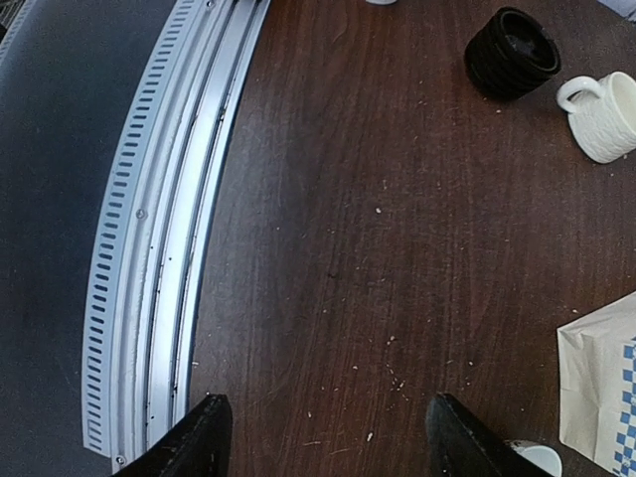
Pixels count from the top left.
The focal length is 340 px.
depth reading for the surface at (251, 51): 33.5 cm
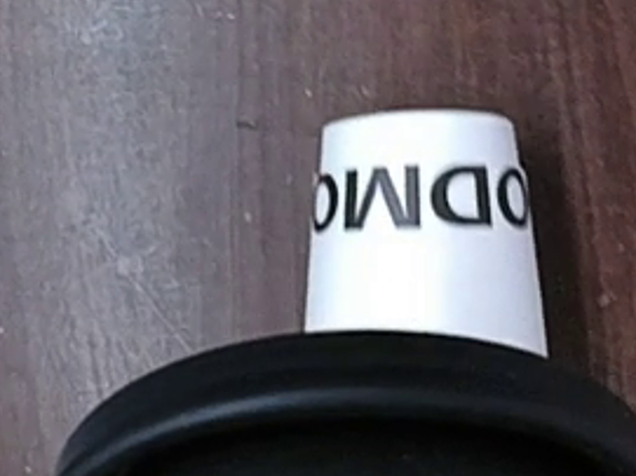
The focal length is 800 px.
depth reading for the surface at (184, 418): 8.0 cm
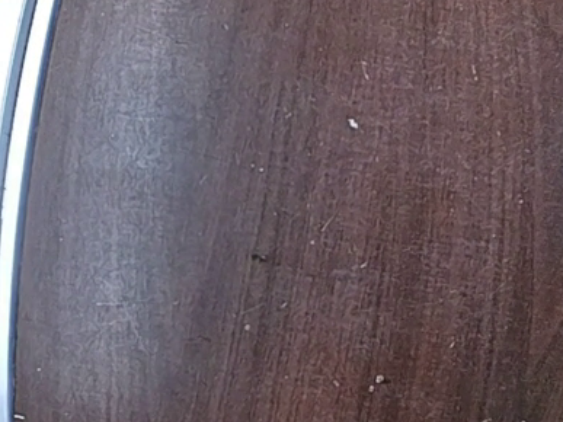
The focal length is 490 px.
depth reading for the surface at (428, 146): 22.7 cm
